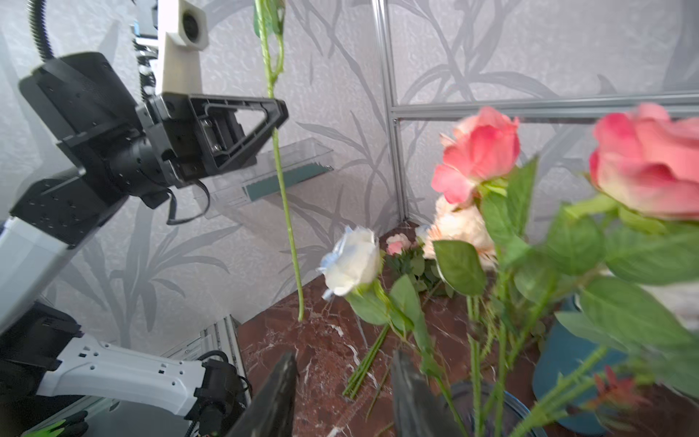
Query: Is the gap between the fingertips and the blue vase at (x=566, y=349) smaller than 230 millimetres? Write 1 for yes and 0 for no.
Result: 0
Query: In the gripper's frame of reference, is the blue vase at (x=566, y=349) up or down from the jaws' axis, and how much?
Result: down by 214 millimetres
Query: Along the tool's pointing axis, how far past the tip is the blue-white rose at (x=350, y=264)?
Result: approx. 125 millimetres
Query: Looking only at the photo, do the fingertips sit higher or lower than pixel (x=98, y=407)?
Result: higher
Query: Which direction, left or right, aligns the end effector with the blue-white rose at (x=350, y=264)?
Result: right
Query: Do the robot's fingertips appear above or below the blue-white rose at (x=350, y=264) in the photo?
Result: below
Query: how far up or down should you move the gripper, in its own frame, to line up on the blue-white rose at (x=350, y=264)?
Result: down by 50 millimetres
